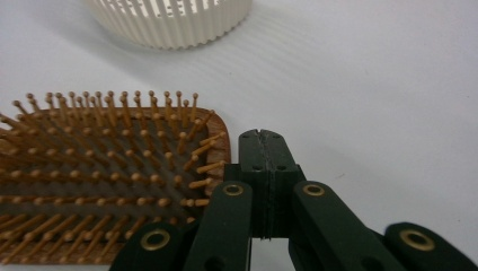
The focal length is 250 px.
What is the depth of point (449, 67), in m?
0.170
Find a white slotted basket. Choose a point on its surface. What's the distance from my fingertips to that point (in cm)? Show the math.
Where the fingertips would meet: pixel (257, 149), depth ~ 11.2 cm
White slotted basket: pixel (161, 24), depth ~ 15.8 cm
Forward = object depth - fingertip depth = 15.8 - 11.2 = 4.6 cm
Right of the fingertips ~ -5.8 cm
Down from the fingertips ~ -7.8 cm
Straight-line distance = sqrt(forward**2 + right**2 + down**2) = sqrt(4.6**2 + (-5.8)**2 + (-7.8)**2) = 10.8 cm
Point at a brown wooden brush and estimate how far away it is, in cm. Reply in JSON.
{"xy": [112, 165], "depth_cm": 9.8}
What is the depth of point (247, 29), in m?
0.193
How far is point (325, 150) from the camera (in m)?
0.143
